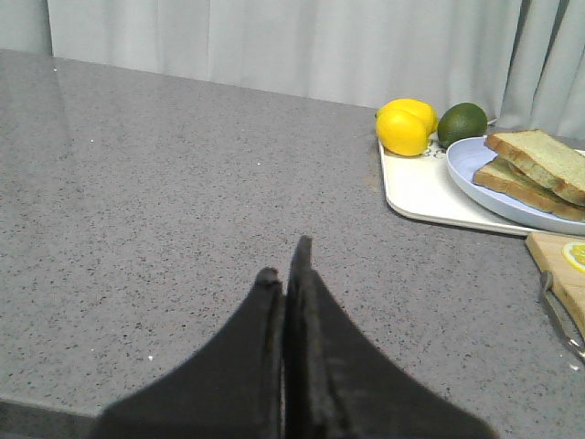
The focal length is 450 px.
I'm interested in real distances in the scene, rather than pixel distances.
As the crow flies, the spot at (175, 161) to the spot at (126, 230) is 14.8 cm.
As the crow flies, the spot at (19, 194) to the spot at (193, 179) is 17.9 cm.
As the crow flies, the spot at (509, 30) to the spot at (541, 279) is 44.2 cm.
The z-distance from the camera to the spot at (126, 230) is 44.4 cm.
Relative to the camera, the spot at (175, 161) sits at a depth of 56.8 cm.
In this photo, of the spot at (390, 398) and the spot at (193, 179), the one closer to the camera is the spot at (390, 398).
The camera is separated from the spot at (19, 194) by 47.2 cm.
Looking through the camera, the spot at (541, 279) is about 44.8 cm away.
